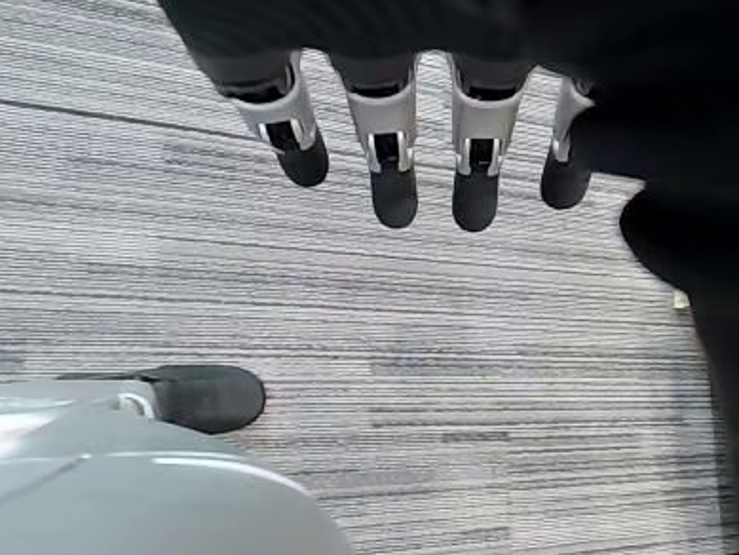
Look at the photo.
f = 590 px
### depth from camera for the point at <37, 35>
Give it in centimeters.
~58.3 cm

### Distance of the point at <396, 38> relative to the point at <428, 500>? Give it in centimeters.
~57.5 cm

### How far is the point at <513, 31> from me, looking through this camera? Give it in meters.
~0.073 m

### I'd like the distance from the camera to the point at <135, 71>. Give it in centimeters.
~59.6 cm

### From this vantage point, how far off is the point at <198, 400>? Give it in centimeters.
~53.9 cm

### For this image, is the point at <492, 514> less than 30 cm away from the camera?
no

